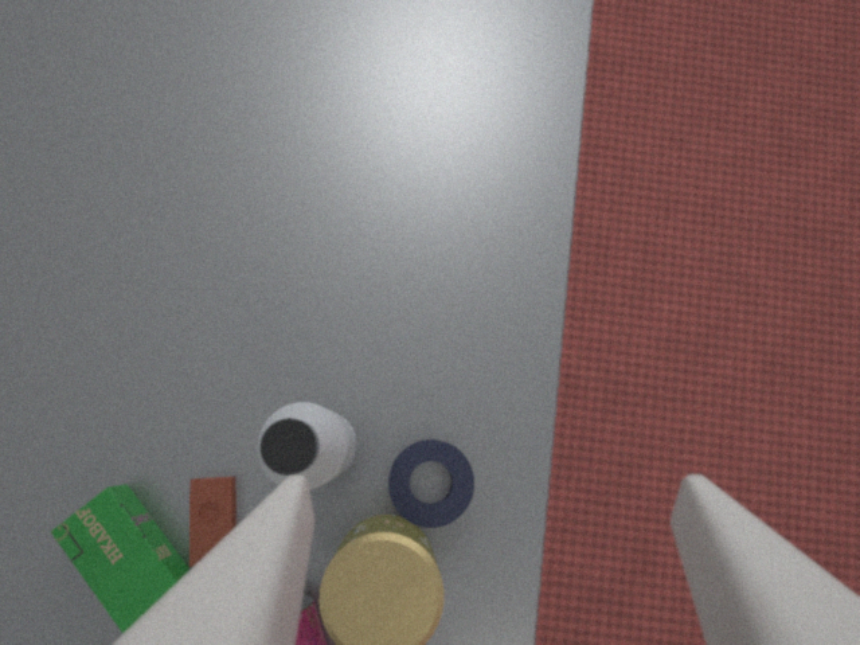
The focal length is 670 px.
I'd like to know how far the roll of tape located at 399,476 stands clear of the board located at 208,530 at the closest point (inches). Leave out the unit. 5
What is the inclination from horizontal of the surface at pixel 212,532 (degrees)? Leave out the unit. 0
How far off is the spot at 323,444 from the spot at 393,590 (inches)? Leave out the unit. 4
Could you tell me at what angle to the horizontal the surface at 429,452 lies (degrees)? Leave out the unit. 0
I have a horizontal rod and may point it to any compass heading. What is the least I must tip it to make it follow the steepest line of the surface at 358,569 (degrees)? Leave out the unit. 0
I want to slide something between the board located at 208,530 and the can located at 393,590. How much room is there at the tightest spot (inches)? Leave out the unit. 3
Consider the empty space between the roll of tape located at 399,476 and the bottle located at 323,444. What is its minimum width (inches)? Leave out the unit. 1
